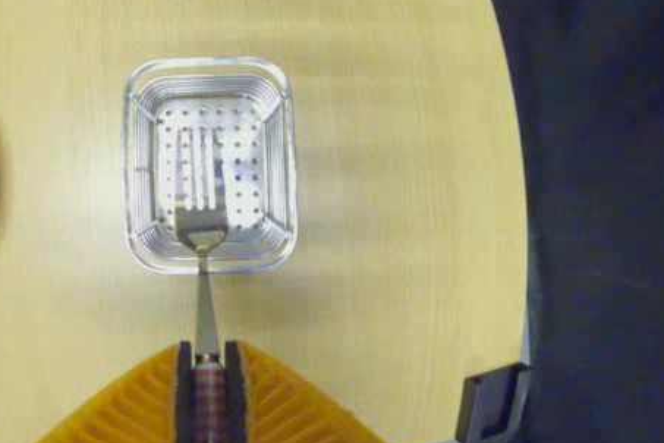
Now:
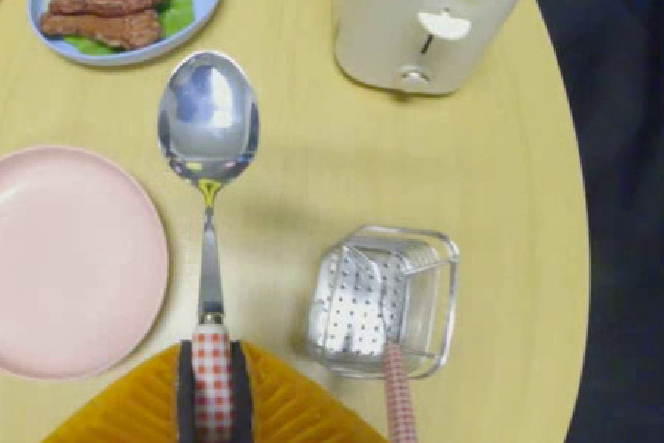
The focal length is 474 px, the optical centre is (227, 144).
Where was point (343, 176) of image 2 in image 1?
[172, 18]
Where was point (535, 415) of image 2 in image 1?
[480, 302]
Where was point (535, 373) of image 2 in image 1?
[467, 236]
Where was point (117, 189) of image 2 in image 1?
out of view
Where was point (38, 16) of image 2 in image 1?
out of view
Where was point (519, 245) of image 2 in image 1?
[415, 77]
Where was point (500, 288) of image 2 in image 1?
[398, 131]
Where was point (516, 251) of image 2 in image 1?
[412, 85]
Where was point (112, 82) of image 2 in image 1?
out of view
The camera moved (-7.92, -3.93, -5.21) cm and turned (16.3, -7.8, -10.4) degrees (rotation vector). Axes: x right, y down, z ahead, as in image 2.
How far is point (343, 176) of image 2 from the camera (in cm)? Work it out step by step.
In image 1: (172, 18)
Lens distortion: too large to triangulate
Depth by eye ≈ 38.1 cm
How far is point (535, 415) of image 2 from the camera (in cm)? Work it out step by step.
In image 1: (480, 302)
Lens distortion: too large to triangulate
Depth by eye ≈ 27.2 cm
